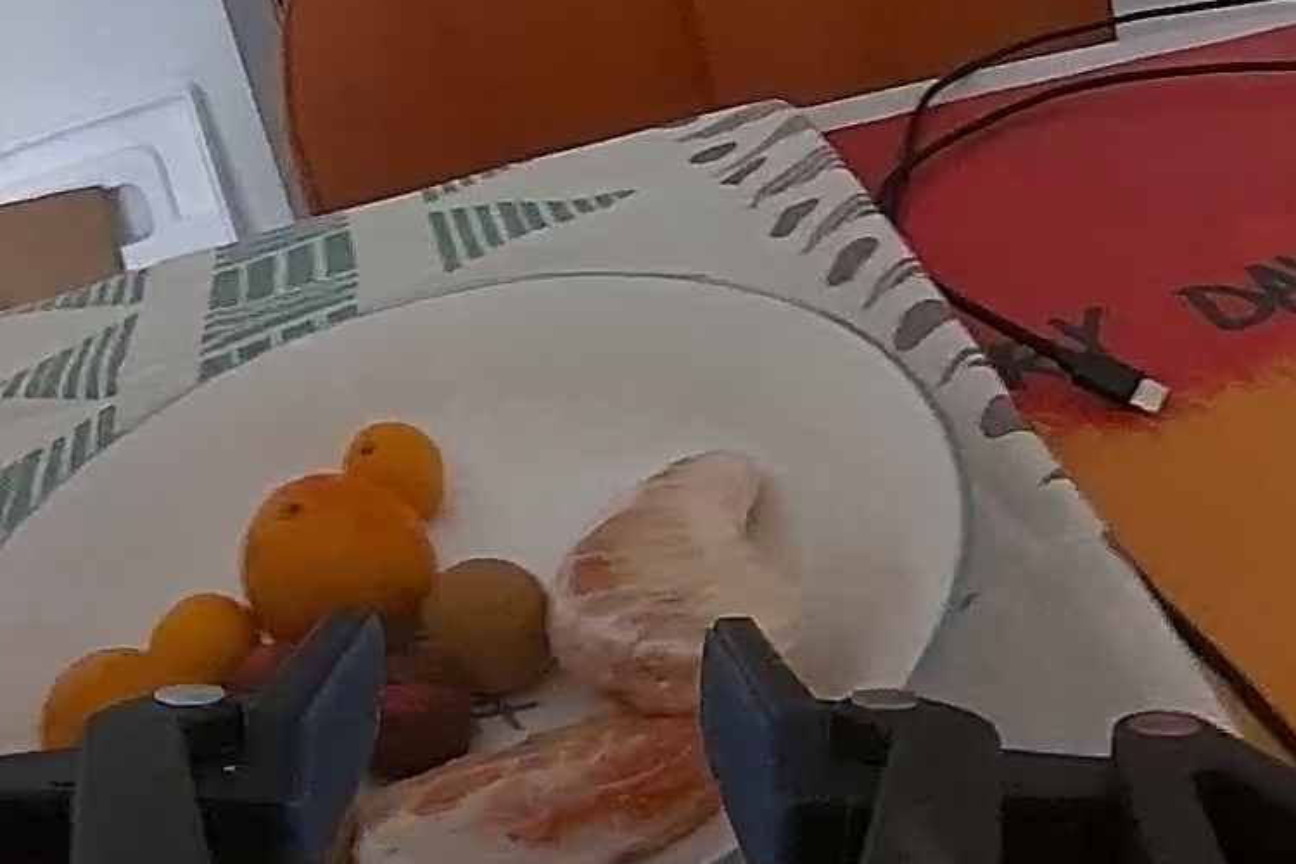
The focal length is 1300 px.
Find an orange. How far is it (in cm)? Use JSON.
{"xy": [329, 545], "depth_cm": 24.7}
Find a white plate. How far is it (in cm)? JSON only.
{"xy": [560, 387], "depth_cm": 30.7}
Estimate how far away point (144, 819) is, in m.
0.075
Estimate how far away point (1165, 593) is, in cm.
23.2
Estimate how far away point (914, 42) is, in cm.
71.5
